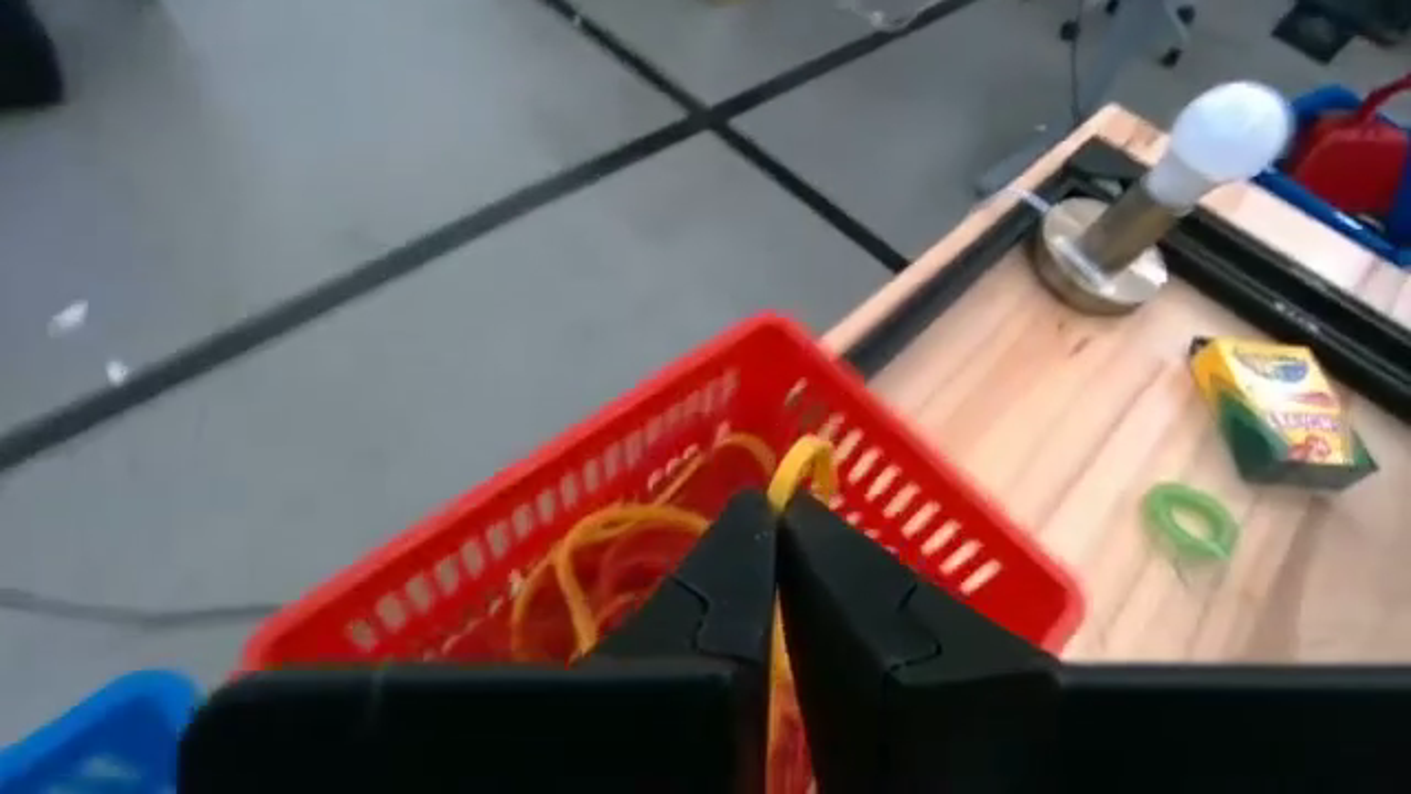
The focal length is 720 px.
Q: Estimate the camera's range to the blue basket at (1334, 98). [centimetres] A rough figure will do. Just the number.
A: 170
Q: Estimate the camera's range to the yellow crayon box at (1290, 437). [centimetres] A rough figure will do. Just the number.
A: 44
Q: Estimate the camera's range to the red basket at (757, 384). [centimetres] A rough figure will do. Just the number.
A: 22
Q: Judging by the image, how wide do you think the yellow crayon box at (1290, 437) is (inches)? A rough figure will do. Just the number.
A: 3
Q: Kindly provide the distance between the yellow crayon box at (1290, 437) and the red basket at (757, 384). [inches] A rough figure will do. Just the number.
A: 16
